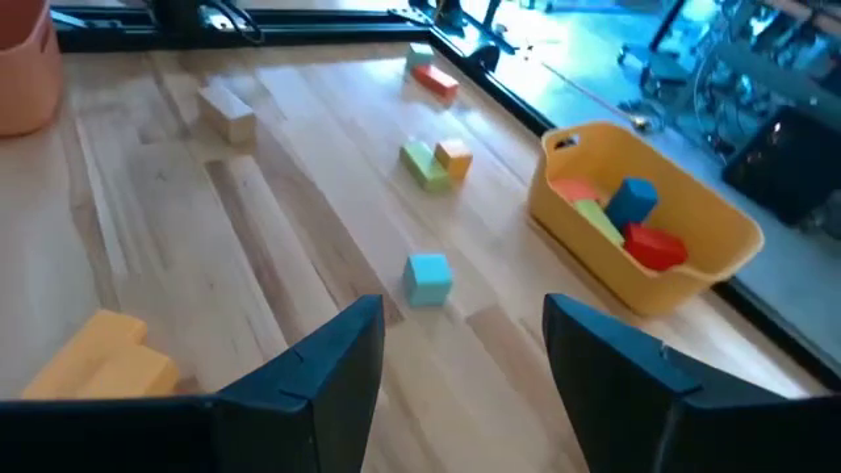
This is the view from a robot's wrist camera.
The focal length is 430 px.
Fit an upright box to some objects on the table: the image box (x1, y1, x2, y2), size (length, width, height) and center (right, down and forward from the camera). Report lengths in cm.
light blue cube: [403, 254, 452, 307], [3.2, 3.0, 3.0], [0.4, 3.6, 34.2] cm

